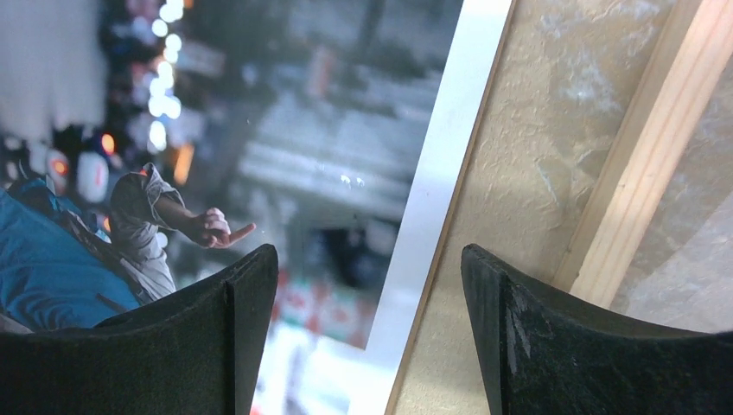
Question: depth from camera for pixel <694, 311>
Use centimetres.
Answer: 14.4 cm from the camera.

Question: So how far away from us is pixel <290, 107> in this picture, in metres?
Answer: 0.165 m.

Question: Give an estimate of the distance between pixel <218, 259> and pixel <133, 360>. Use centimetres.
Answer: roughly 13.1 cm

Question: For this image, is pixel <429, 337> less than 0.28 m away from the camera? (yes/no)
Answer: yes

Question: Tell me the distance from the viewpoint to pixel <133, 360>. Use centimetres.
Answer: About 5.9 cm.

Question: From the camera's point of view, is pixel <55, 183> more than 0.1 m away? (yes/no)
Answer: yes

